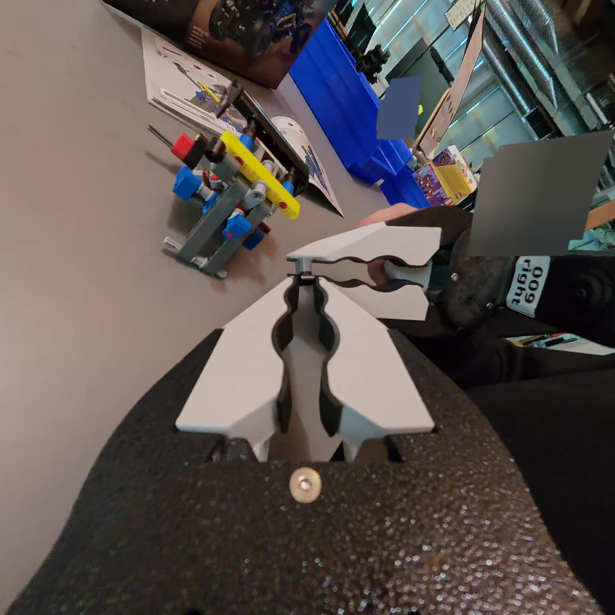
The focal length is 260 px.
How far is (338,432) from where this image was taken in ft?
0.246

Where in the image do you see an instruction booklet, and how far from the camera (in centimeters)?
(186, 86), 22.4 centimeters

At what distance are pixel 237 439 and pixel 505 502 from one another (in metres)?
0.057

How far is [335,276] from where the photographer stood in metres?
0.287

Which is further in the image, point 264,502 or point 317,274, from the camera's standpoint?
point 317,274

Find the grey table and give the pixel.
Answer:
(66, 233)

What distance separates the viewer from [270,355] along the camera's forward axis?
85 mm

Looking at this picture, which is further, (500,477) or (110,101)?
(110,101)

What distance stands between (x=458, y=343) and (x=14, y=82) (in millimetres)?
374

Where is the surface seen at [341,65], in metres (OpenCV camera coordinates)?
(0.062, -0.439, 0.467)

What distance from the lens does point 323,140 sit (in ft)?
1.631

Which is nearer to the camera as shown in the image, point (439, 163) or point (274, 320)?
point (274, 320)

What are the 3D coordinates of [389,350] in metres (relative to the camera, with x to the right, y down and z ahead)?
(0.028, 0.015, 0.087)

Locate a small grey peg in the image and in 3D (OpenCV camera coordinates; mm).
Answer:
[303, 265], at (-2, -24, 149)

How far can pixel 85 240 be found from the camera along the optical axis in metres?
0.120

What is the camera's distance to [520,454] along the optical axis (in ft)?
0.629

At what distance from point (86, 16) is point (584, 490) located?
0.458m

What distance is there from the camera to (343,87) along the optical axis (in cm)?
47.7

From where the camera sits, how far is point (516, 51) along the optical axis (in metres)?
4.425

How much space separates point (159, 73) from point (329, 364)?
276 millimetres
